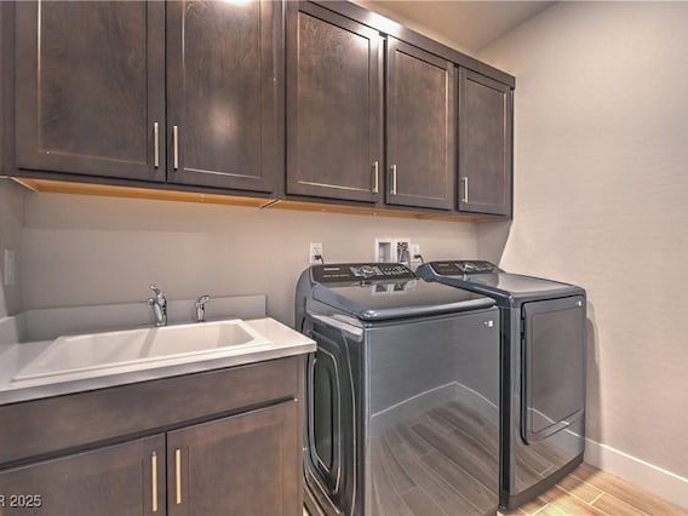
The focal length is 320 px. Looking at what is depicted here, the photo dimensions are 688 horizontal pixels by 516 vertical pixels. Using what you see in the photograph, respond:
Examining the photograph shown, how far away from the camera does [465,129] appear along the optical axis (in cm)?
200

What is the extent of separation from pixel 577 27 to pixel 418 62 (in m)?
1.06

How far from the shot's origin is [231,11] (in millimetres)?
1342

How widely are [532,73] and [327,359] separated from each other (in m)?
2.32

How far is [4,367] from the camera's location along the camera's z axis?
97 cm

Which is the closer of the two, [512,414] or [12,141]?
[12,141]

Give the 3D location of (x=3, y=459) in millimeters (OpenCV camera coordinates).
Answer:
(-833, 495, 840)

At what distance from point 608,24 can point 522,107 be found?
1.91 ft

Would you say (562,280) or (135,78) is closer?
(135,78)

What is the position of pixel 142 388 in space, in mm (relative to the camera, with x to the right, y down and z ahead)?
(-576, 375, 963)

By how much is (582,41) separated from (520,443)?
91.9 inches

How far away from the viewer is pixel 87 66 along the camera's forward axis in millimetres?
1142

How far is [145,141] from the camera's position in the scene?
4.02ft

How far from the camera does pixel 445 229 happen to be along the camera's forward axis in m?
2.43

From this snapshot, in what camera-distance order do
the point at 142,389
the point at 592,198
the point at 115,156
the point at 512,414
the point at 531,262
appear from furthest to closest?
the point at 531,262 > the point at 592,198 > the point at 512,414 > the point at 115,156 > the point at 142,389

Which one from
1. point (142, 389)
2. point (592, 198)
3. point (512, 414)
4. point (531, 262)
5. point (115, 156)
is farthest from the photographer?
point (531, 262)

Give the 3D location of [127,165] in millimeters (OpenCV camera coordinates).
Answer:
(-771, -333, 1203)

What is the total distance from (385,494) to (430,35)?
282 centimetres

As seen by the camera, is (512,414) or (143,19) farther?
(512,414)

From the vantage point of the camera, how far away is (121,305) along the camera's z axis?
1454mm

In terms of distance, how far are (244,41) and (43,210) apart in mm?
1060

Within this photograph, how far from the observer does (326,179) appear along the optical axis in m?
1.58

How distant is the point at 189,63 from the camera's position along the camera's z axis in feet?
4.19
